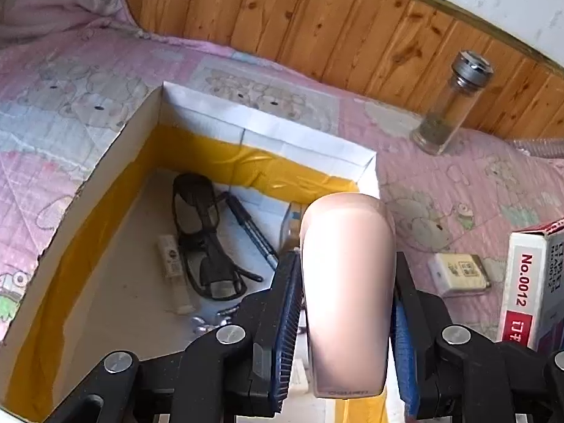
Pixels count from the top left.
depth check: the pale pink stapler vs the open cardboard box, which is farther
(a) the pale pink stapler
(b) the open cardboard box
b
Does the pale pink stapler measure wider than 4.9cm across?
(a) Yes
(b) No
b
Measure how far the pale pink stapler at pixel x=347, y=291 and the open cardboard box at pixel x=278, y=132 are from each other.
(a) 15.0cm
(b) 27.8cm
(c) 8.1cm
b
